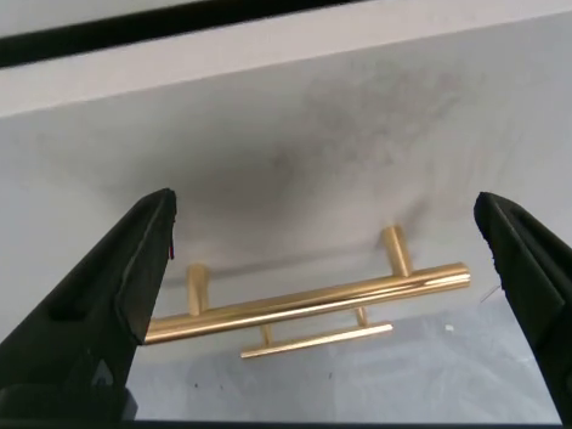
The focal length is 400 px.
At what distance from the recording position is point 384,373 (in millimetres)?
589

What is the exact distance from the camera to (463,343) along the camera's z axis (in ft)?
1.923

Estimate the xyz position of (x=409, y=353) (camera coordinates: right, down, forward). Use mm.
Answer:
(187, 208, 591)

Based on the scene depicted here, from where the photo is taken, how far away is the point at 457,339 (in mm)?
590

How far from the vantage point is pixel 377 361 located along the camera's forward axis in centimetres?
59.1

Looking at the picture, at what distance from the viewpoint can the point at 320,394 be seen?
58.4cm

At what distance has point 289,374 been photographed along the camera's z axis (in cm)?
58.8

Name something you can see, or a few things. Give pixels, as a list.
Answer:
- brass handle (313, 303)

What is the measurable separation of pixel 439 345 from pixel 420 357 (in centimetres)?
3.4

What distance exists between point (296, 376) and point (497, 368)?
0.960ft

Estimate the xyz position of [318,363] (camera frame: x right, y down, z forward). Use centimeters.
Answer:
(4.9, 22.1, 58.8)

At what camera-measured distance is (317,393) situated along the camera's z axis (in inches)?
23.00

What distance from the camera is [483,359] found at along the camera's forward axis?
22.59 inches
